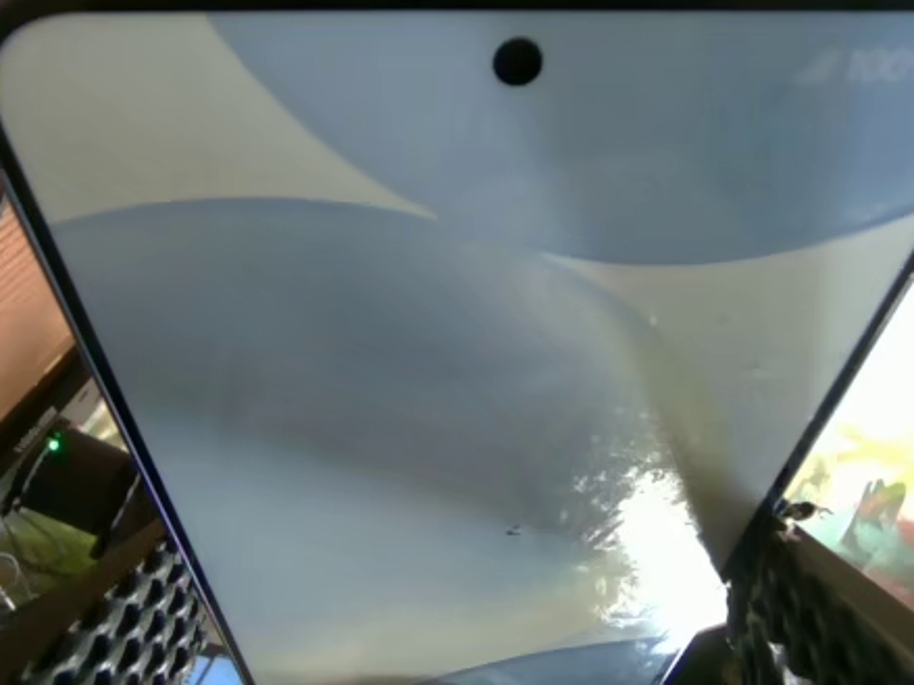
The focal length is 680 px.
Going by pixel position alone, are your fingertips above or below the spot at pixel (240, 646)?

above

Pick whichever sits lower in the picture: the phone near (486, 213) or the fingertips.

the fingertips

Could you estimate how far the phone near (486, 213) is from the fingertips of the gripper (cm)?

5.4

